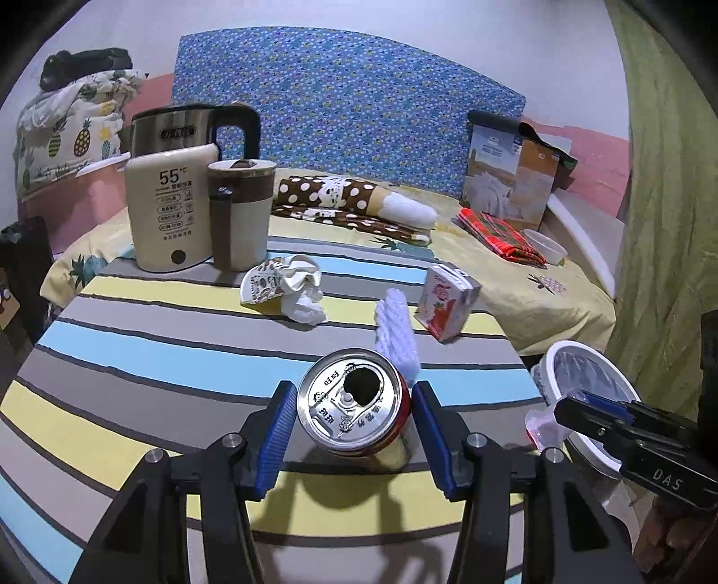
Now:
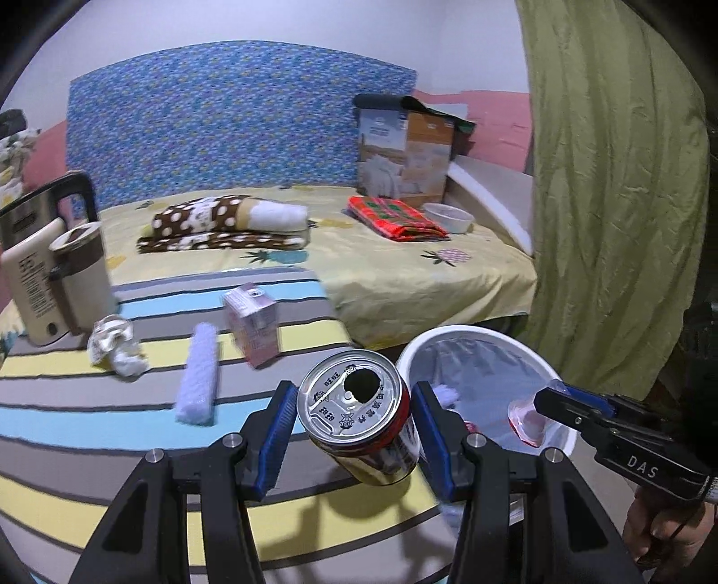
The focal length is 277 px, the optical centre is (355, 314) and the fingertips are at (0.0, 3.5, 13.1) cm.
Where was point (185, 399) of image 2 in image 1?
[402, 355]
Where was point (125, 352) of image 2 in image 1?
[310, 297]
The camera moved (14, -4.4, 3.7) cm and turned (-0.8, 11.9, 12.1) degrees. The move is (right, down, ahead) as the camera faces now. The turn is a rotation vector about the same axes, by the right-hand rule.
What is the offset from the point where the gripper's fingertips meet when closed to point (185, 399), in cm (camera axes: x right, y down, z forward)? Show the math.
Same point in image 1: (402, 355)
Lens distortion: too large to triangulate
Depth ≈ 20.1 cm
Right of the camera ≈ -15.0 cm
Down from the camera ≈ 7.4 cm
Offset = (right, down, depth) − fingertips = (-15.0, 7.4, 20.1) − (0.0, 3.5, 13.1) = (-15.0, 3.9, 7.0) cm
Is that point where the fingertips would close? no
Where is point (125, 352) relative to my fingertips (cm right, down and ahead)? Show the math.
Same point in image 1: (310, 297)
Lens distortion: too large to triangulate
Depth ≈ 21.1 cm
Right of the camera ≈ -23.9 cm
Down from the camera ≈ 3.9 cm
Offset = (right, down, depth) − fingertips = (-23.9, 3.9, 21.1) − (0.0, 3.5, 13.1) = (-23.9, 0.4, 8.0) cm
Is that point where the fingertips would close? no
